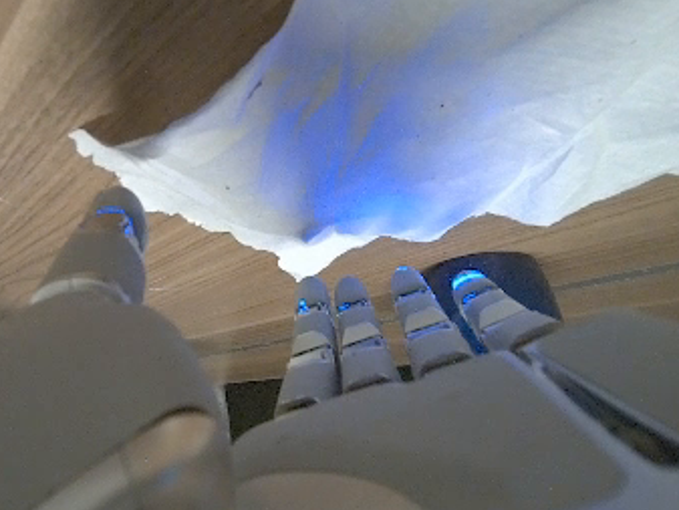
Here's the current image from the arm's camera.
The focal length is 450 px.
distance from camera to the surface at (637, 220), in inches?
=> 10.2
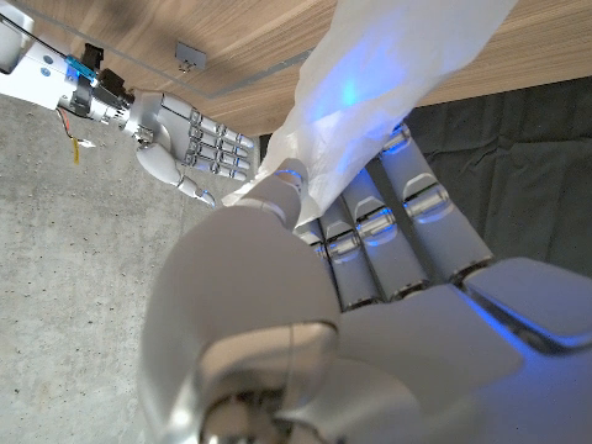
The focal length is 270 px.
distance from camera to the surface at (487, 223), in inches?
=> 23.4
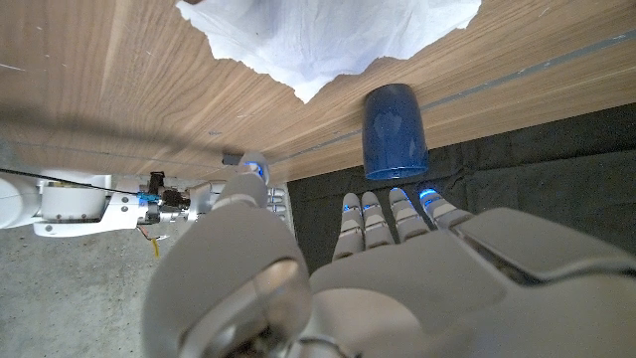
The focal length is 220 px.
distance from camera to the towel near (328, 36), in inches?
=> 7.9
